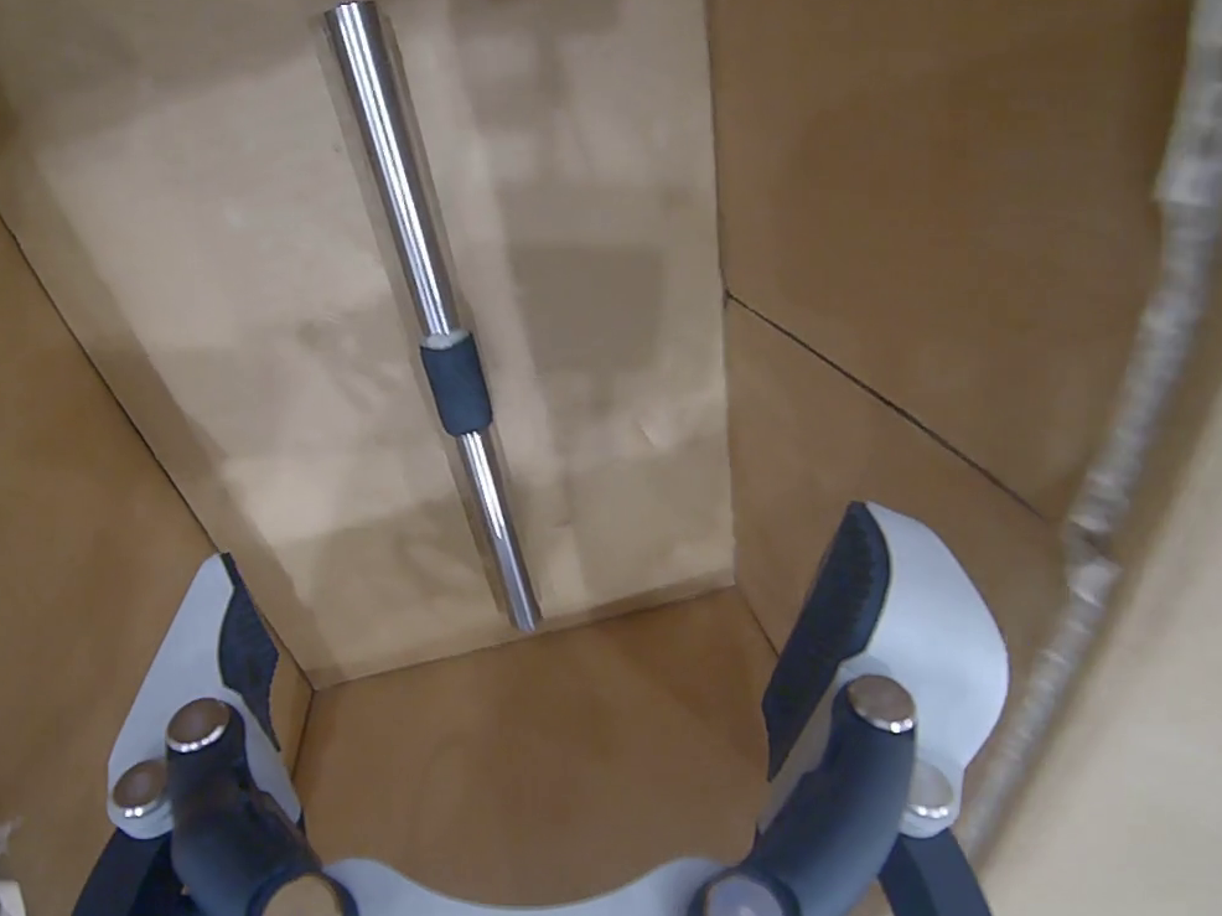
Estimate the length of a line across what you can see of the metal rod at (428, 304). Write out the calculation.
Actual size ≈ 23.2 cm
Edges: (349, 2), (513, 624)
Apparent size = sqrt((513 - 349)^2 + (624 - 2)^2) = 643 px
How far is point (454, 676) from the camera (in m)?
0.292
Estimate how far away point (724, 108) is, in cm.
16.5
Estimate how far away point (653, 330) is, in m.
0.216
